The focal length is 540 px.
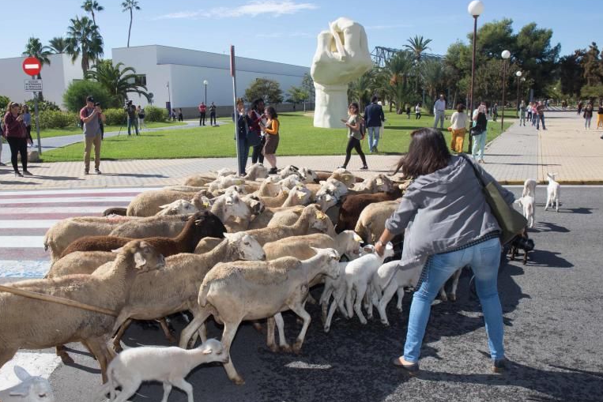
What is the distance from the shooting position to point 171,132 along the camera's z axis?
39062 millimetres

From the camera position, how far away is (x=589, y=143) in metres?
28.6

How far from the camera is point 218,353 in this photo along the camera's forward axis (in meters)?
4.34

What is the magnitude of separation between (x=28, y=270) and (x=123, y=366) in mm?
4437

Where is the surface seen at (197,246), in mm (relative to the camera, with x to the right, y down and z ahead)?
(-1178, 508, 6062)

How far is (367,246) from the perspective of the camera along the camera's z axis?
6.95 metres

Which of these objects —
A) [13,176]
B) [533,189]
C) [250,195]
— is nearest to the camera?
[250,195]

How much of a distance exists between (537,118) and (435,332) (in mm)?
45383

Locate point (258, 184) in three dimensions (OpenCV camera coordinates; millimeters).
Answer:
(-859, -326, 10652)

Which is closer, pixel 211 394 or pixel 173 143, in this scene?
pixel 211 394

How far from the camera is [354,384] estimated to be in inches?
184

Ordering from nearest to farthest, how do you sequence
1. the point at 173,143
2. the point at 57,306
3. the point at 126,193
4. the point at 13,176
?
the point at 57,306
the point at 126,193
the point at 13,176
the point at 173,143

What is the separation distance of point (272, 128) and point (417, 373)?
39.1ft

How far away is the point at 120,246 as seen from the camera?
5944mm

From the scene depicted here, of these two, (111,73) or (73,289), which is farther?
(111,73)

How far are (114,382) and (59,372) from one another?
115 cm

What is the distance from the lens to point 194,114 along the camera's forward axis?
72.6 m

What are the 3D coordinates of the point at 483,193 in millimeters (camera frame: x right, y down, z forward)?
(1523, -65, 4651)

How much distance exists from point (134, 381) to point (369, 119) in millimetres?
18320

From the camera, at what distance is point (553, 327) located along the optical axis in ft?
19.3

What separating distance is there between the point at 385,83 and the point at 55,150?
145ft

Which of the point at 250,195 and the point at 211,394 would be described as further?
the point at 250,195

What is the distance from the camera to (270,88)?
257 ft
